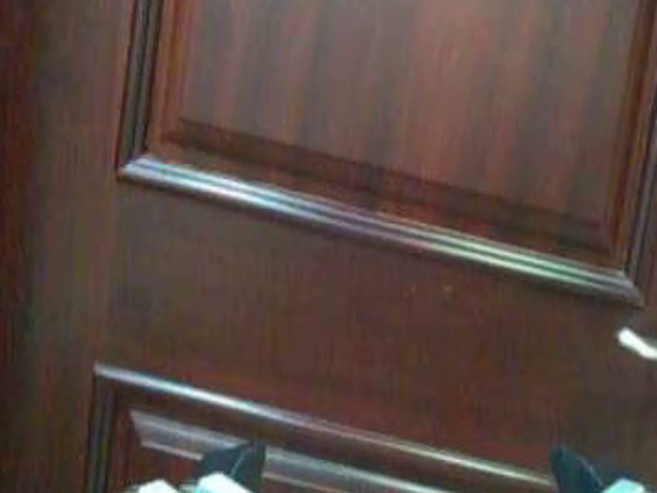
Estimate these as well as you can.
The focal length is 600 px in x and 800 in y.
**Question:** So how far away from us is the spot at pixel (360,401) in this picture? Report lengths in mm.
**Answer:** 506 mm

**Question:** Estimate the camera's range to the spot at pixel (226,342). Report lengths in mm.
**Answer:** 517 mm

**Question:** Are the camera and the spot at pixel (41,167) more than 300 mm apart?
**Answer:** Yes

